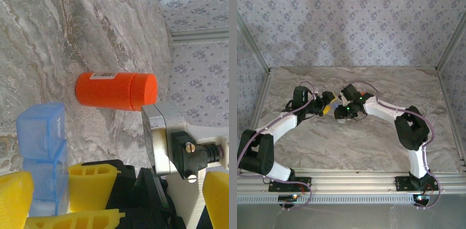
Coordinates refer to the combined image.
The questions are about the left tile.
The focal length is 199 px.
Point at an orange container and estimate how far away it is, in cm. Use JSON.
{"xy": [115, 90], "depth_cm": 26.0}
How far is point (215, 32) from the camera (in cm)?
73.0
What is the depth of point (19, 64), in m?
0.21
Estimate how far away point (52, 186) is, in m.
0.12
